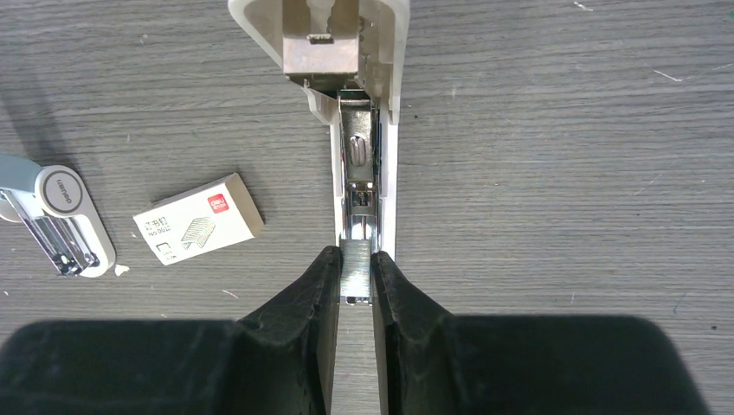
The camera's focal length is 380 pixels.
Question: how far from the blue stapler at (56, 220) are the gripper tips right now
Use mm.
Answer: 152

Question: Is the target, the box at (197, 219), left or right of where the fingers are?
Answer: left

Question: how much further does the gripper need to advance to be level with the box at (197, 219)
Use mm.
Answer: 30

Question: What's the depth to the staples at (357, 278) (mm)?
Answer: 150

